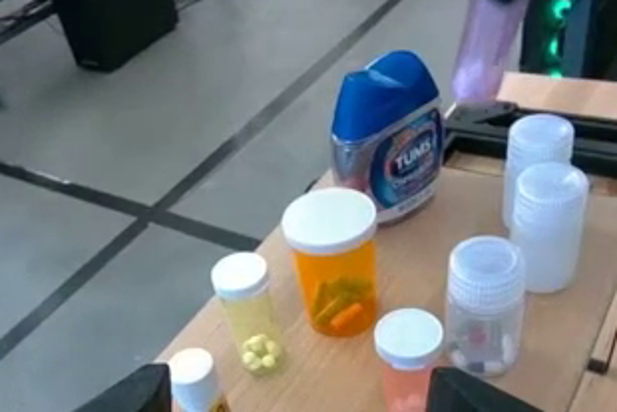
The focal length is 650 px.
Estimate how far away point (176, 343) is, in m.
0.367
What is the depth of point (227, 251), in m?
1.989
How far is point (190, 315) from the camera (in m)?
1.821
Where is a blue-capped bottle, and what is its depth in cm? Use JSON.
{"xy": [389, 122], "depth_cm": 35.5}
